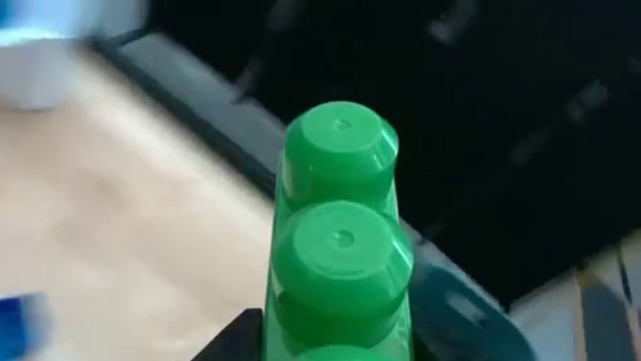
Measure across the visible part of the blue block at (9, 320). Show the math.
Physical span ≈ 3.7 cm
Edges: (6, 299), (15, 357)
Span in the image = √((15 − 6)² + (357 − 299)²) = 59 px
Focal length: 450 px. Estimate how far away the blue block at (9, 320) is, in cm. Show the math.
Depth = focal length × physical span / span in the image = 450 × 3.7 / 59 = 28.2 cm
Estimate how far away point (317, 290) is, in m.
0.083
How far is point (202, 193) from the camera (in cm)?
45.3
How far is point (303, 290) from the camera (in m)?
0.084
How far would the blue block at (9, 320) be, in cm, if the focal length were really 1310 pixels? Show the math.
Depth = focal length × physical span / span in the image = 1310 × 3.7 / 59 = 82.2 cm
